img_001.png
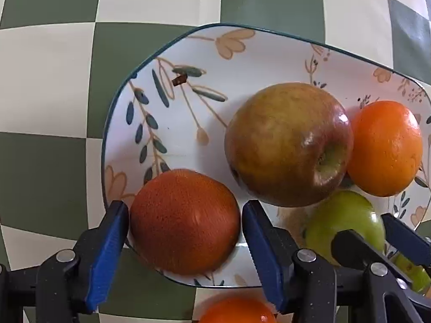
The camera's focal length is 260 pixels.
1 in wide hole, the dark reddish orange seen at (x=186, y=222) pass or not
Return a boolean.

False

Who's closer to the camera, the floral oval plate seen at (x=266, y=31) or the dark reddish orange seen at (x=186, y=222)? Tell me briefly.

Should be the dark reddish orange.

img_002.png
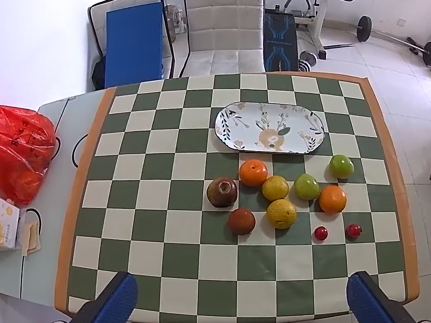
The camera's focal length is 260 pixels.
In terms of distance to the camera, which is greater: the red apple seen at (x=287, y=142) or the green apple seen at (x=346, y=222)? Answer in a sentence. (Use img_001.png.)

The green apple is further.

